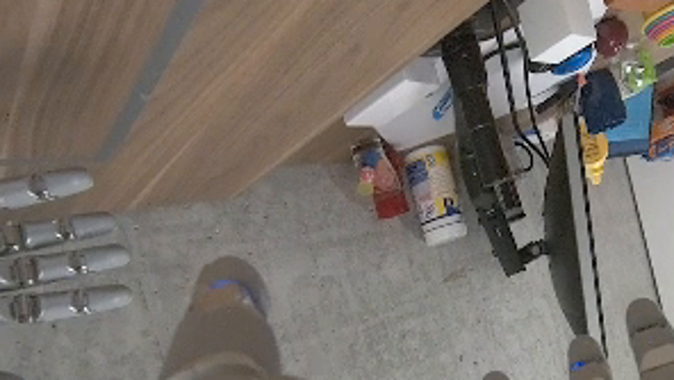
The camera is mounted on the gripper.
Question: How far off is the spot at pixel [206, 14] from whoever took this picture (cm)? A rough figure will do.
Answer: 46 centimeters.

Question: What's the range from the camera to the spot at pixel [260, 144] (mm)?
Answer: 778 millimeters.

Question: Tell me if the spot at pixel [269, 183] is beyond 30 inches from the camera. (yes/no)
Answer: Yes.

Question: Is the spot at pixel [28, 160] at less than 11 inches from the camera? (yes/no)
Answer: No.

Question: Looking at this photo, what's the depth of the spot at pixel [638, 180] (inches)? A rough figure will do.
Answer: 81 inches.

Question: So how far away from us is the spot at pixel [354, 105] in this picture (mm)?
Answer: 713 millimeters.

